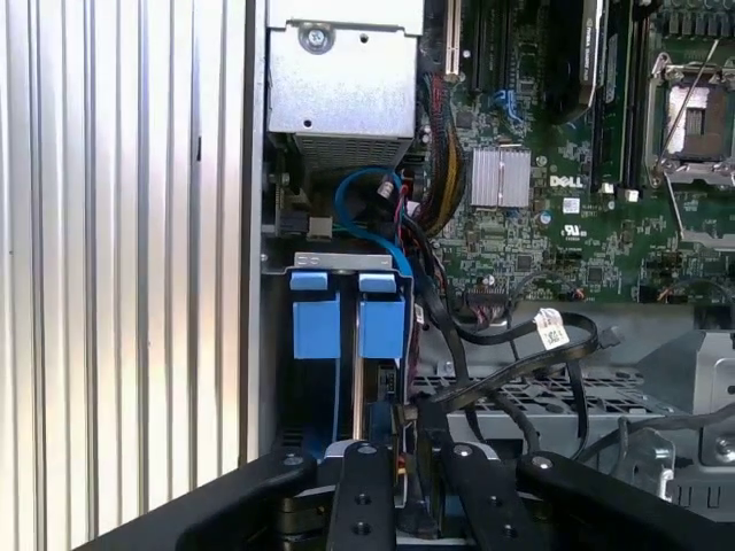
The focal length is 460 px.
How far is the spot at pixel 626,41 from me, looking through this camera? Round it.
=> 31 cm
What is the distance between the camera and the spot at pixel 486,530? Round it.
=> 8 cm
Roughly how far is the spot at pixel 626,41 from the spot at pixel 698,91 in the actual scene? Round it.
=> 8 cm
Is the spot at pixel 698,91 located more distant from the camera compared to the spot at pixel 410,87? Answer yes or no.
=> yes
